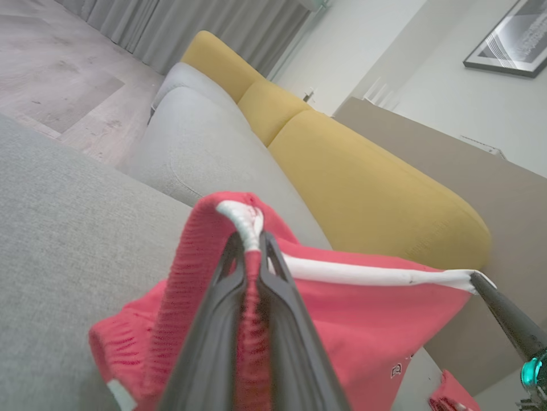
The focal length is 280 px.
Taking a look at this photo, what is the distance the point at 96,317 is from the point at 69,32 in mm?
2782

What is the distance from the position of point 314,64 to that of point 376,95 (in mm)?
951

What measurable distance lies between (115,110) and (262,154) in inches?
37.48

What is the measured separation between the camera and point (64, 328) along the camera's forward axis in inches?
5.61

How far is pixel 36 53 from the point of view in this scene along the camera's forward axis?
1.332 meters

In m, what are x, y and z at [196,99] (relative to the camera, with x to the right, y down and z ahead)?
(-0.333, -0.462, 1.209)

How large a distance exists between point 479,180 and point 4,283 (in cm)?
121.4

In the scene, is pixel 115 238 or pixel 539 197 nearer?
pixel 115 238

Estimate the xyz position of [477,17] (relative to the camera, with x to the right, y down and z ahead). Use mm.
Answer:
(1208, -1113, 1735)

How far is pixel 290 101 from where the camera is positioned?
5.863ft

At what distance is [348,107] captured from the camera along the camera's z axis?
1.827 metres

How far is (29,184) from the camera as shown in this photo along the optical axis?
20.5 centimetres

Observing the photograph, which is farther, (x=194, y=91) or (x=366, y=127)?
(x=366, y=127)

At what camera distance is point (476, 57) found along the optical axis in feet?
5.158

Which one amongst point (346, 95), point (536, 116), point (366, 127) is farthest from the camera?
point (346, 95)

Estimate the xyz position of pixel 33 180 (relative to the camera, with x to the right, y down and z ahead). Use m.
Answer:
(-0.198, -0.021, 0.212)

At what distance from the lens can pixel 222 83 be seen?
2555 millimetres

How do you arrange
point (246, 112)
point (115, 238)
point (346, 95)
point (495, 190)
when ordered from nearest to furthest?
point (115, 238), point (495, 190), point (346, 95), point (246, 112)

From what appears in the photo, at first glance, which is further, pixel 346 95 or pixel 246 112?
pixel 246 112

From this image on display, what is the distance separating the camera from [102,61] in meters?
2.031

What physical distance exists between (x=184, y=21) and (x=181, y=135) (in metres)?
2.969

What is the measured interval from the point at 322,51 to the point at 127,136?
1.978 metres

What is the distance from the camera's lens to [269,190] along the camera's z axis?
0.744 metres
